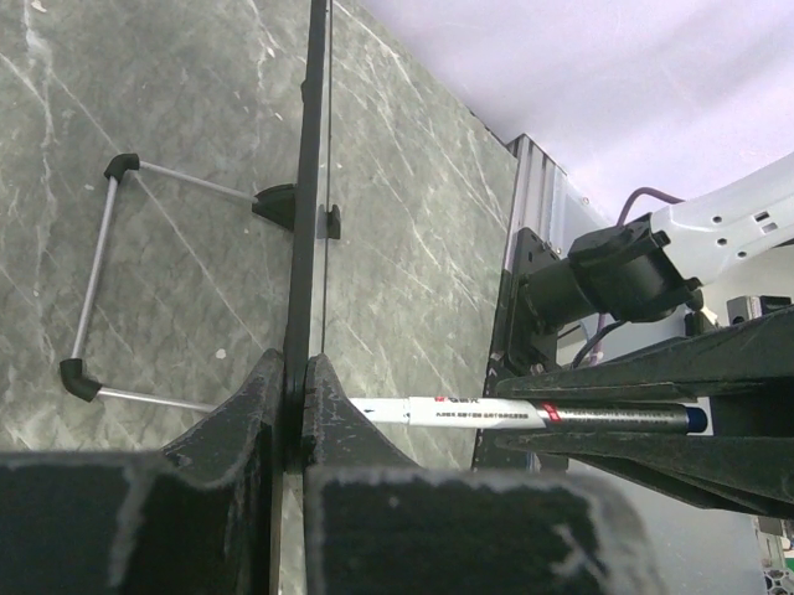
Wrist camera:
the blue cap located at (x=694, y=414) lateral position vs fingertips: Right 12.8 cm.
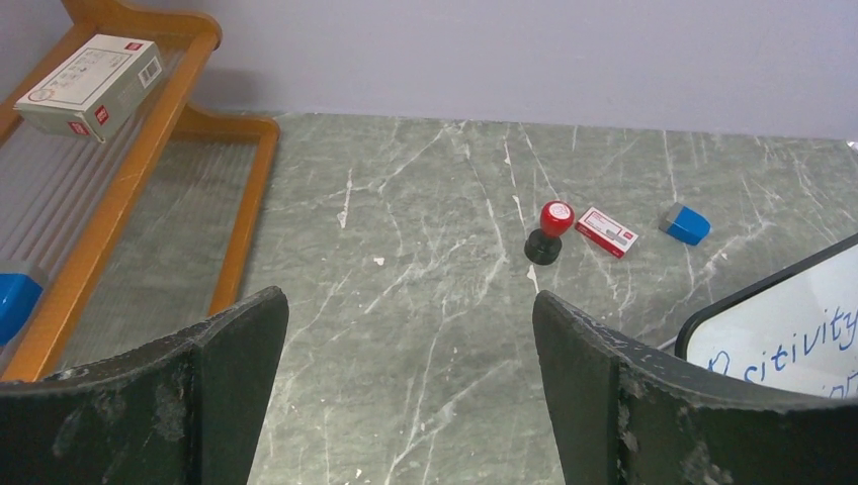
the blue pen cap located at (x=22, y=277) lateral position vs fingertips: Left 24.4 cm.
